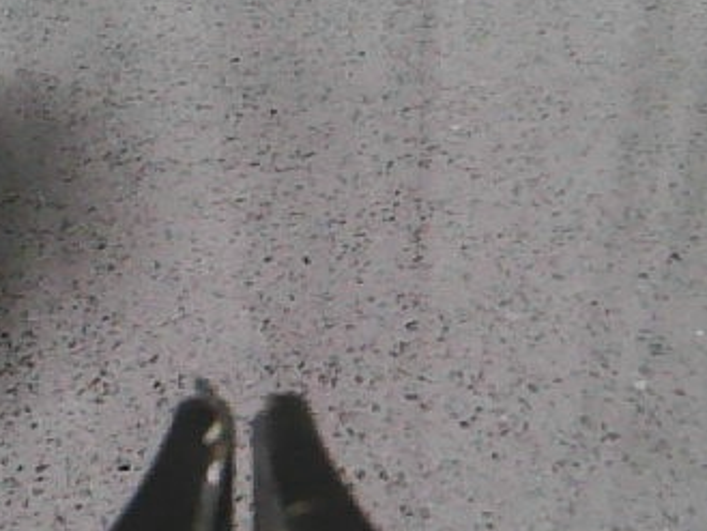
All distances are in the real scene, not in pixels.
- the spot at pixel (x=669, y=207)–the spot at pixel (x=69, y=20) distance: 0.243 metres
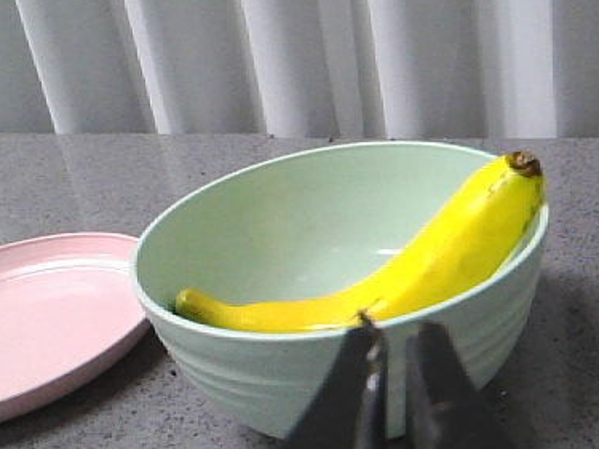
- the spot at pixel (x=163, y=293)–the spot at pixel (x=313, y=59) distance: 0.430 metres
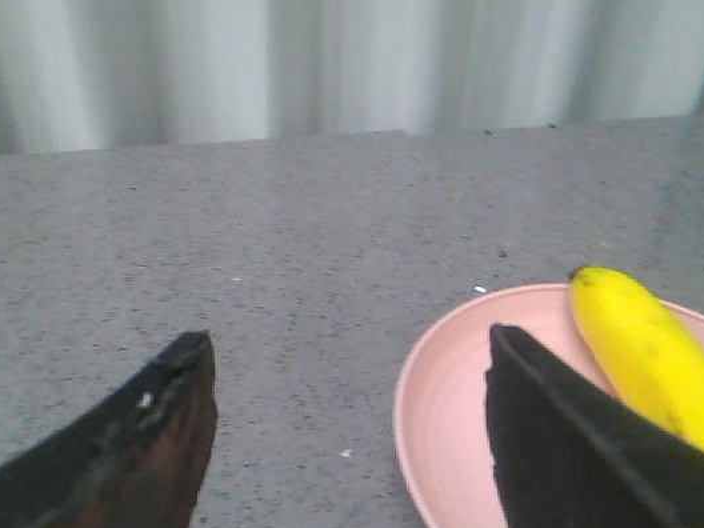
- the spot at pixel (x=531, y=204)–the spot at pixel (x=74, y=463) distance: 0.473 metres
